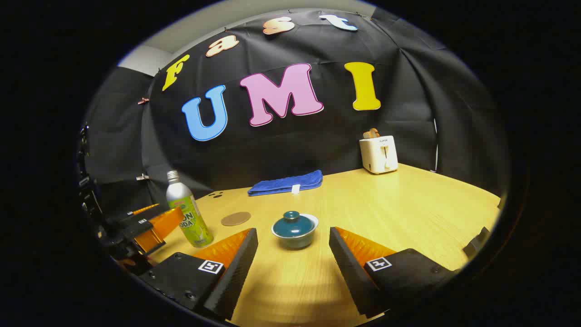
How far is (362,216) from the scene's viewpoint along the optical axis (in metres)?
0.278

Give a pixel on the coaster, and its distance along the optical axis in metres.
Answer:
(235,218), 0.396 metres

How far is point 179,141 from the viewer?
73.3 cm

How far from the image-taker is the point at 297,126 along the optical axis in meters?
0.713

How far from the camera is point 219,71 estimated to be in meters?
0.587

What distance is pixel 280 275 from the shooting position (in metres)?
0.153

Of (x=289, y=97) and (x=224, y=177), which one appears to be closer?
(x=289, y=97)

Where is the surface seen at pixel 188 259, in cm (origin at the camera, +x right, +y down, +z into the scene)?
(-7.2, 7.3, 6.1)

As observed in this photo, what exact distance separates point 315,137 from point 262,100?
35.4 centimetres

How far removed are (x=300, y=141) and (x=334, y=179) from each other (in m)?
0.277

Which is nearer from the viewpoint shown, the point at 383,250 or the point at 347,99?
the point at 383,250

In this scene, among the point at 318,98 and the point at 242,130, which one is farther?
the point at 242,130

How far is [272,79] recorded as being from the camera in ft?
2.007

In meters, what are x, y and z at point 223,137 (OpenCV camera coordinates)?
(-0.385, -0.194, 0.743)

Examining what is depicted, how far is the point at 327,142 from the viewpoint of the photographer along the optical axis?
0.736 m

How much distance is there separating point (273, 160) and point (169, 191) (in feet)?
1.969

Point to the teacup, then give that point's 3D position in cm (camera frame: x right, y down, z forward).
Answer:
(295, 231), at (0.6, 11.1, 20.4)

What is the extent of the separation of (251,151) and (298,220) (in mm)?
633

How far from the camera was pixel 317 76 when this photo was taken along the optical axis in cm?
58.6
